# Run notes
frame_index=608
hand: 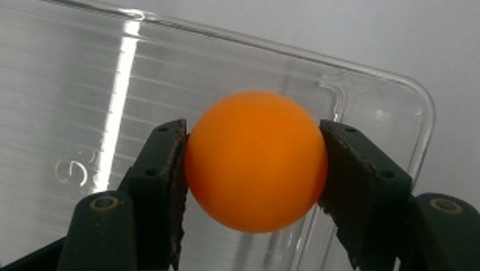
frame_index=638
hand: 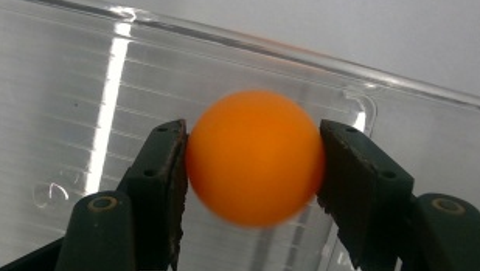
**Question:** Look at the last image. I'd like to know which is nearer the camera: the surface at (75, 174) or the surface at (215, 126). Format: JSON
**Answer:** {"value": "surface at (215, 126)"}

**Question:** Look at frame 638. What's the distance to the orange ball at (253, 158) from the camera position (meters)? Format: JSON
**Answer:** {"value_m": 0.076}

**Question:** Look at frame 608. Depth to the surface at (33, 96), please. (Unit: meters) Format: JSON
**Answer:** {"value_m": 0.175}

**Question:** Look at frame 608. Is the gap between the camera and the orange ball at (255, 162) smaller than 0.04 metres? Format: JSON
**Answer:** {"value": false}

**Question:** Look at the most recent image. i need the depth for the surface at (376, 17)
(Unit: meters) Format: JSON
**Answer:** {"value_m": 0.138}

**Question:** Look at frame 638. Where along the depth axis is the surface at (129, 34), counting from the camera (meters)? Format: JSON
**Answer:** {"value_m": 0.141}

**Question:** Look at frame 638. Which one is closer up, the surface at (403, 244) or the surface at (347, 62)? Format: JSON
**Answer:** {"value": "surface at (403, 244)"}

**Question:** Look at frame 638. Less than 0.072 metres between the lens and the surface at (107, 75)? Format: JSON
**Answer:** {"value": false}

